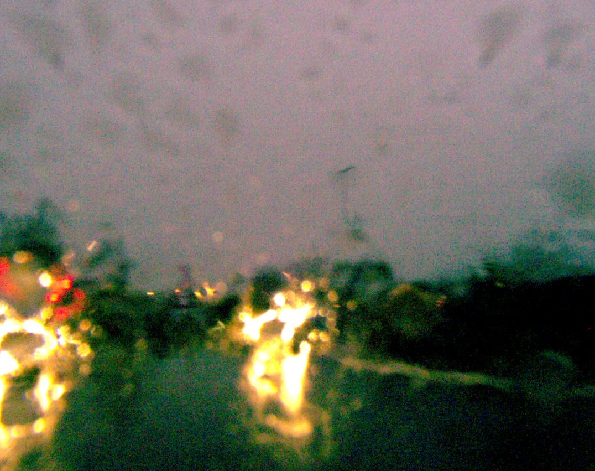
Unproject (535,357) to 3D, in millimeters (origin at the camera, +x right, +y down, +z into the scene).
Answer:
(4272, 2194, 8997)

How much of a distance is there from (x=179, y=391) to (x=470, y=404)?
509 cm

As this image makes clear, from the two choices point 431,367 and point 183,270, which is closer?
point 431,367

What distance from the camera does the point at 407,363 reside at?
1024cm

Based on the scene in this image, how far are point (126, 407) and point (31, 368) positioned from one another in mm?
7112

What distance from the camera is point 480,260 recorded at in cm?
989

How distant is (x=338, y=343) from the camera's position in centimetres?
1920

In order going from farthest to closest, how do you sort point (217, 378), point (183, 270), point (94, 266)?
1. point (183, 270)
2. point (94, 266)
3. point (217, 378)

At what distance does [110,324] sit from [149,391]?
61.5 ft

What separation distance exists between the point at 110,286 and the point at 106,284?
1.97 ft

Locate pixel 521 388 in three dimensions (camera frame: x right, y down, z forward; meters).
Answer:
(3.49, 2.38, 7.74)

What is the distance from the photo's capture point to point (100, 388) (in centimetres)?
969

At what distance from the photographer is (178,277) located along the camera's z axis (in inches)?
2017

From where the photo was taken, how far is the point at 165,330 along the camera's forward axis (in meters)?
26.2

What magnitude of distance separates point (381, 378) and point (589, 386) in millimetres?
3411

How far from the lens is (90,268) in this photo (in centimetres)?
2714

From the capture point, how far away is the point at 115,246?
2781 cm

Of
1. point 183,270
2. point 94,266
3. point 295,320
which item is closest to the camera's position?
point 295,320

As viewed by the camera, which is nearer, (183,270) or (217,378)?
(217,378)

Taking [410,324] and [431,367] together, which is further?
[410,324]

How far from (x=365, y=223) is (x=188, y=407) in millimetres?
21505

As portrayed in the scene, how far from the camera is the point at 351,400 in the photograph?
7844 mm

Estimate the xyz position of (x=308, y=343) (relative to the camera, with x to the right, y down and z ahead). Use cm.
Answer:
(35, 367, 1676)
